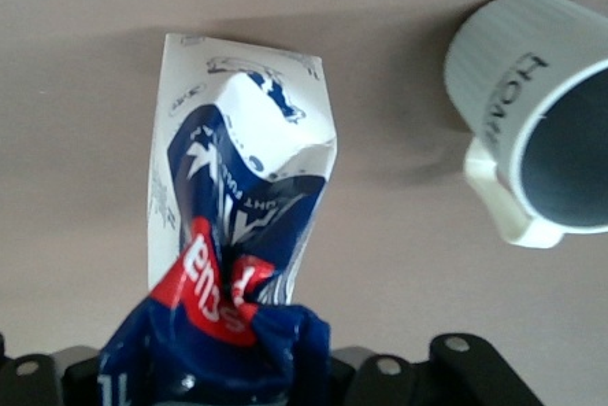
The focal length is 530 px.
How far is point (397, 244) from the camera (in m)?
0.345
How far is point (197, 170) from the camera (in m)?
0.142
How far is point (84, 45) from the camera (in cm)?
28.0
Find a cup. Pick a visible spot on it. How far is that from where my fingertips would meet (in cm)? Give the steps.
Where the fingertips would meet: pixel (228, 334), depth ≈ 16.4 cm
Cup: pixel (575, 103), depth ≈ 26.6 cm
Ahead = object depth − fingertip depth = 26.6 − 16.4 = 10.2 cm
Right of the fingertips ≈ 16.9 cm
Down from the fingertips ≈ -7.7 cm
Total distance = √(ahead² + right² + down²) = √(10.2² + 16.9² + (-7.7)²) = 21.2 cm
